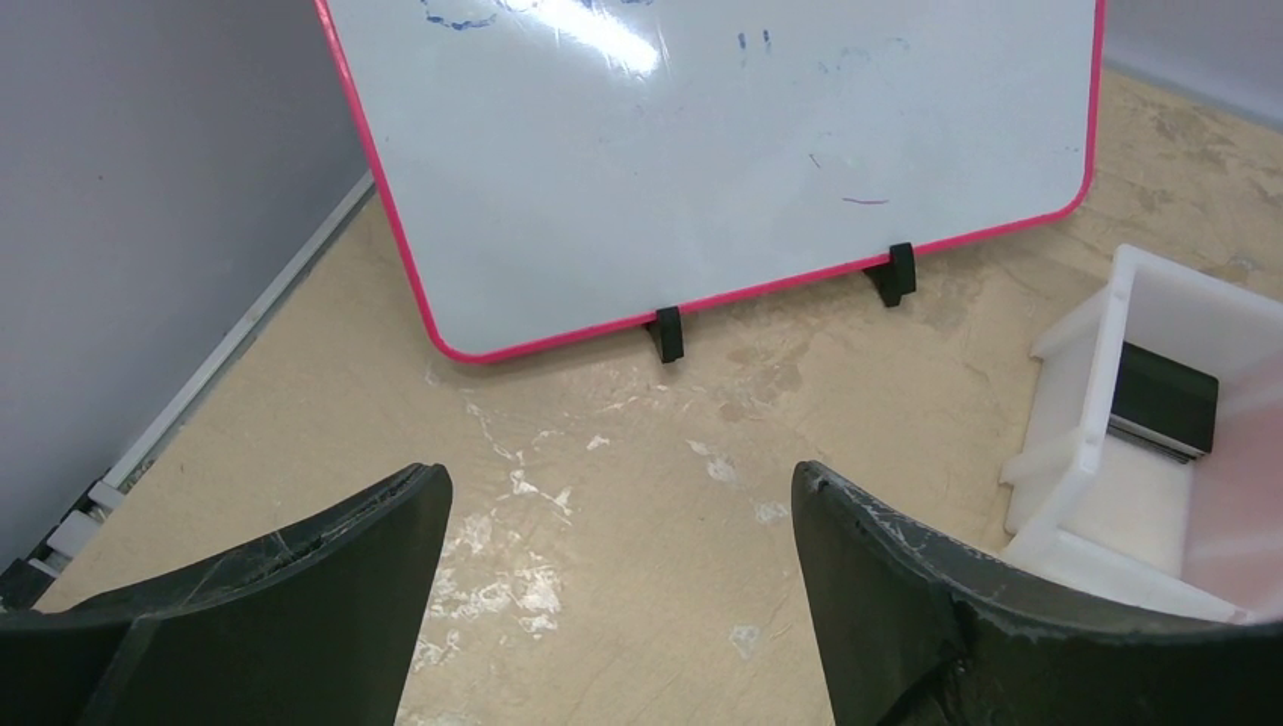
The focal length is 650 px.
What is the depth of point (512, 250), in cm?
35.4
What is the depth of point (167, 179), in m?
0.352
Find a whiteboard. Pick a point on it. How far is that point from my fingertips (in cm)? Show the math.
Where the fingertips would meet: at (617, 479), depth ≈ 14.8 cm
Whiteboard: at (726, 136), depth ≈ 35.4 cm
Ahead = object depth - fingertip depth = 35.4 - 14.8 = 20.6 cm
Right of the fingertips ≈ 4.9 cm
Down from the fingertips ≈ -15.2 cm
Distance = sqrt(ahead^2 + right^2 + down^2) = sqrt(20.6^2 + 4.9^2 + (-15.2)^2) = 26.1 cm
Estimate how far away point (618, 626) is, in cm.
34.0
